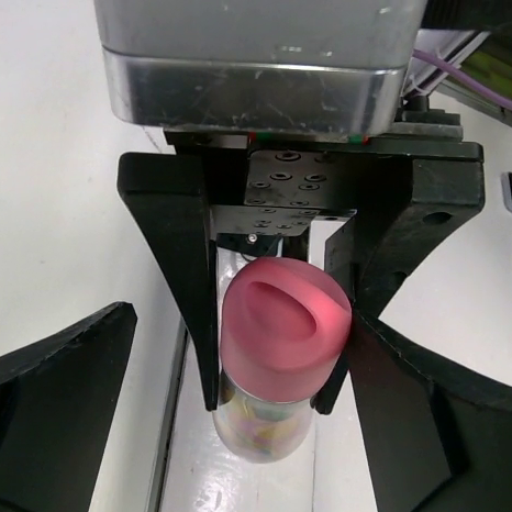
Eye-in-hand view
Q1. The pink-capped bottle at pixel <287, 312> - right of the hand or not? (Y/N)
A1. Y

